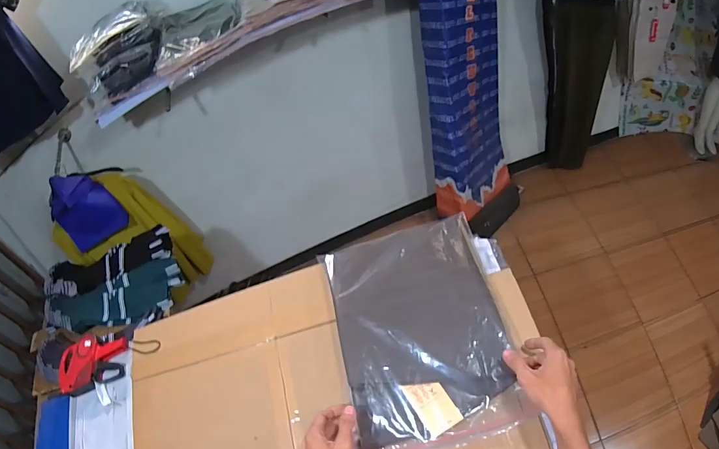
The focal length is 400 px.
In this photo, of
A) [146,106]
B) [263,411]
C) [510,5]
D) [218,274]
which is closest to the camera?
[263,411]

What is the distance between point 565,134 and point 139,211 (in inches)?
75.28

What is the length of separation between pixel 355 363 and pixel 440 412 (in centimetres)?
15.1

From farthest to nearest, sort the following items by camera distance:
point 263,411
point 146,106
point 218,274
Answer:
1. point 218,274
2. point 146,106
3. point 263,411

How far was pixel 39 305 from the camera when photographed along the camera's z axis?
1579 millimetres

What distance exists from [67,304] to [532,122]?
2069mm

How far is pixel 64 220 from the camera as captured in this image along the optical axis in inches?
47.99

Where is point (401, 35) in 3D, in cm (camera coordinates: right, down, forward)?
(16.0, -79.4, 153.2)

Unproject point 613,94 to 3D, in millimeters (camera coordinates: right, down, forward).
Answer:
(1374, -797, 1829)

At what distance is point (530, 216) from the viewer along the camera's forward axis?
72.75 inches

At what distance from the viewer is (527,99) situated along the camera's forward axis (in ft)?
5.844

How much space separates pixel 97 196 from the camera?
48.75 inches

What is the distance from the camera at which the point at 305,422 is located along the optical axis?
570mm

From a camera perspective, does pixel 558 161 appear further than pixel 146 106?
Yes

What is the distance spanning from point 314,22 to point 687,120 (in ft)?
7.263

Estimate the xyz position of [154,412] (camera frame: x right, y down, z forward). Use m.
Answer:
(-0.420, 0.354, 0.659)

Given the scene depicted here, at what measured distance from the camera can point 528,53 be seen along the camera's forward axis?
1635 mm

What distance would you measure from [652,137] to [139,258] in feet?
8.706

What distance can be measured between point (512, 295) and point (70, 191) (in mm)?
1406

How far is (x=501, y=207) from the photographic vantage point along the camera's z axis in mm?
1858

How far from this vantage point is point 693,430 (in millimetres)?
1026

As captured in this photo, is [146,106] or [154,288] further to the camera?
[146,106]

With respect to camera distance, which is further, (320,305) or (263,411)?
(320,305)
